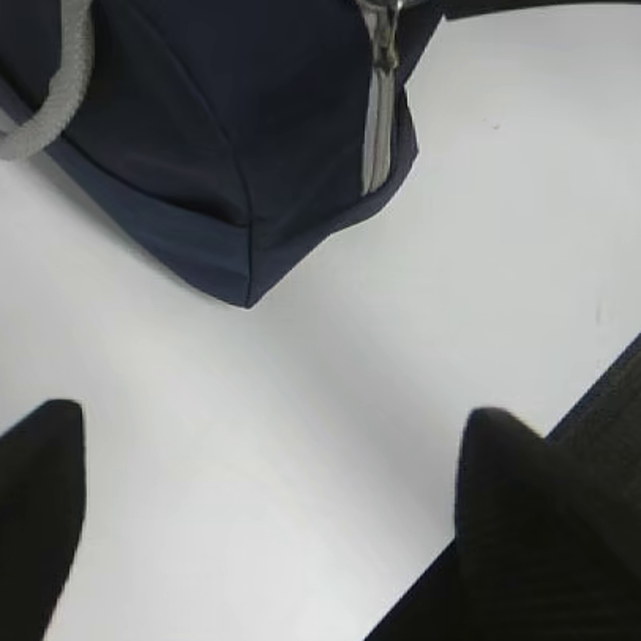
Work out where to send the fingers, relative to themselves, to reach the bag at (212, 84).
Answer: left by 18 millimeters, up by 50 millimeters, forward by 122 millimeters
